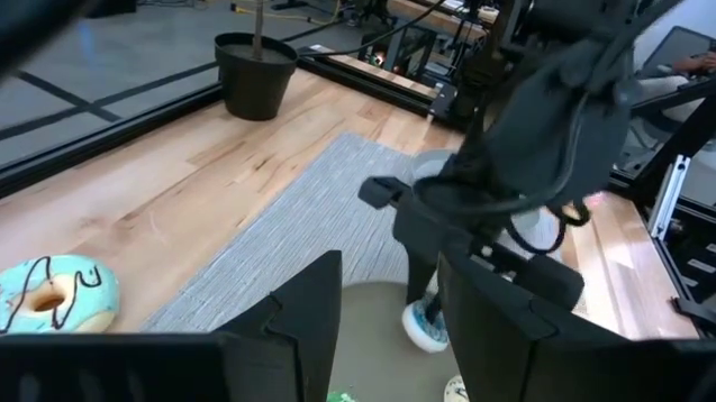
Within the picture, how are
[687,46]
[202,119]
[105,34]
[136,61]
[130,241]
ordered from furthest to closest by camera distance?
[687,46] → [105,34] → [136,61] → [202,119] → [130,241]

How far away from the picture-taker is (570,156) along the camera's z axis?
175 mm

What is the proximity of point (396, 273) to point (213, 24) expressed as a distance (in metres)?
4.014

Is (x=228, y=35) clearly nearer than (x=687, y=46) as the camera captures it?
Yes

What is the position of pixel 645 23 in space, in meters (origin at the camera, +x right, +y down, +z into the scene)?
(0.143, -0.089, 0.179)

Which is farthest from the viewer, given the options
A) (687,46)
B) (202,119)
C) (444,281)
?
(687,46)

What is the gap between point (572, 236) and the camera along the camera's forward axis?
533mm

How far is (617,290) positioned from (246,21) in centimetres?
437.2

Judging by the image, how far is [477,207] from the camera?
0.212 metres

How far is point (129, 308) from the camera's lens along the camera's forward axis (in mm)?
288

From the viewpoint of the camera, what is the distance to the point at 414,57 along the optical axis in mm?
2788

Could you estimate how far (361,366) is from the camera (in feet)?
0.952

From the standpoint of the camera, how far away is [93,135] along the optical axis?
416 millimetres

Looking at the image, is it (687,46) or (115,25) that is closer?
(115,25)

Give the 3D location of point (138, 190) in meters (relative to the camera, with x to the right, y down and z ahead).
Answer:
(-0.235, -0.011, 0.390)

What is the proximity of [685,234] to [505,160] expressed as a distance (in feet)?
2.396

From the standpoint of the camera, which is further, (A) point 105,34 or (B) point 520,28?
(A) point 105,34

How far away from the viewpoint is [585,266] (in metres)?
0.483

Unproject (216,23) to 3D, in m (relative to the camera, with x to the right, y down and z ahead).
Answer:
(-1.435, -1.806, 3.691)

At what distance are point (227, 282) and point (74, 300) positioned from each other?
11.1 cm

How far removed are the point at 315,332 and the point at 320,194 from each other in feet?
1.296

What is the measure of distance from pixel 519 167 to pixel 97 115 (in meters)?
2.386

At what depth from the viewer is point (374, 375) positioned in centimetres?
28.8
